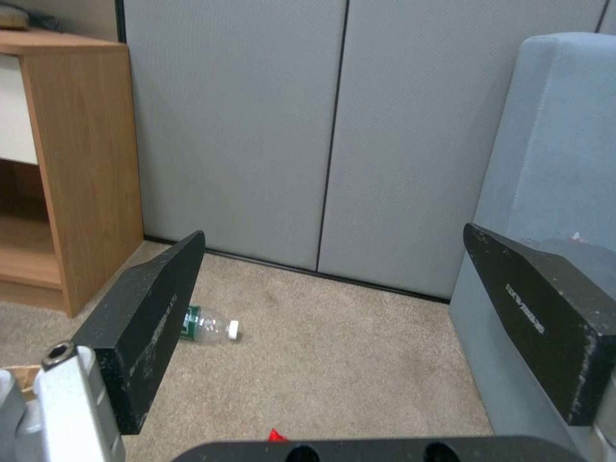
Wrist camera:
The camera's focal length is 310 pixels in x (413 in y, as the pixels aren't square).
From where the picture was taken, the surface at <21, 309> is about 57.0 centimeters away.
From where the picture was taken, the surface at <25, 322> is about 54.5 centimeters away.
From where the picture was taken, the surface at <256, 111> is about 71.9 centimeters away.
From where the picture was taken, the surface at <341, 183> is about 71.0 centimeters away.
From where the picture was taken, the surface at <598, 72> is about 46.3 centimeters away.
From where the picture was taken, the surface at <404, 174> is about 67.6 centimeters away.
